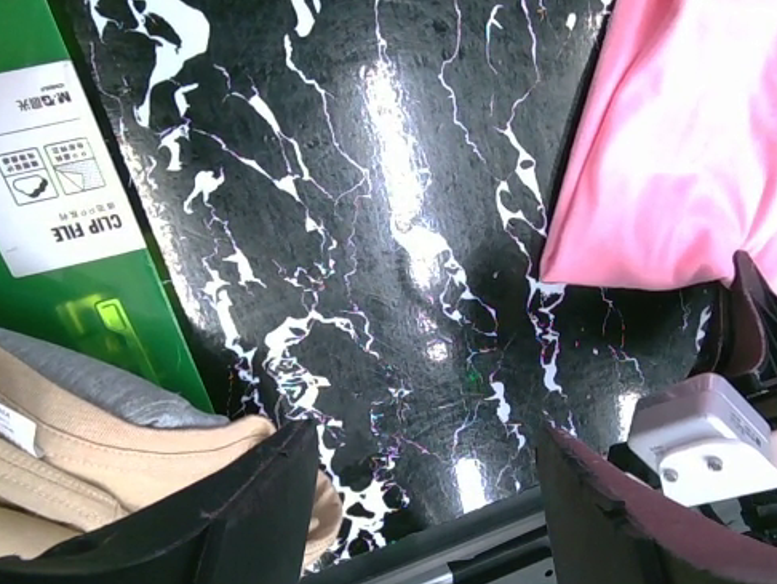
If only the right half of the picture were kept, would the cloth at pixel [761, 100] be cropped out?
No
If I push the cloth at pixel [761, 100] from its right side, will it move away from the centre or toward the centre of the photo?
Toward the centre
